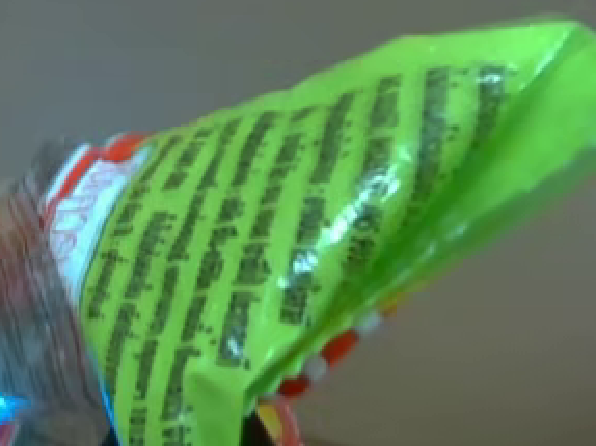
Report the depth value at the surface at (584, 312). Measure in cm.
about 42.4 cm
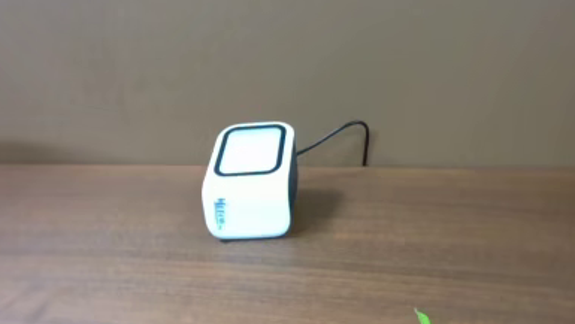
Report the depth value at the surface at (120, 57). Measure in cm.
about 70.1 cm
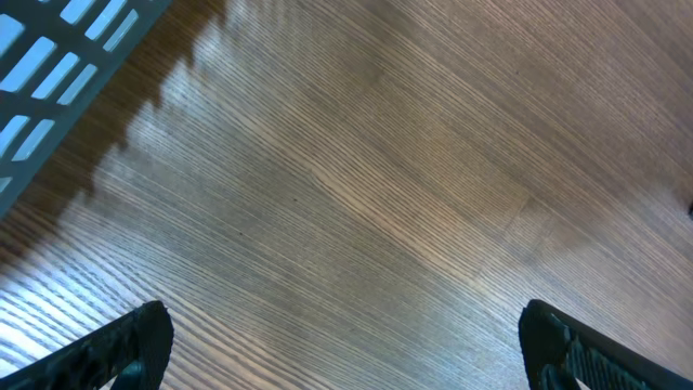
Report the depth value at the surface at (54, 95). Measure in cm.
about 17.5 cm
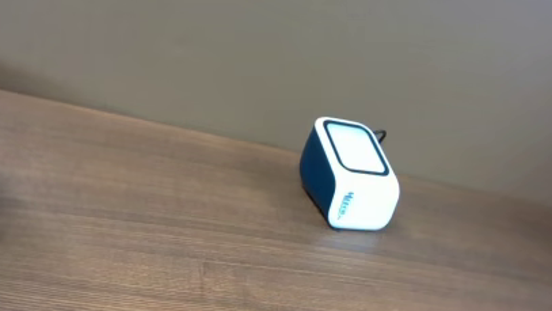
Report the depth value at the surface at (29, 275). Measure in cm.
about 29.7 cm
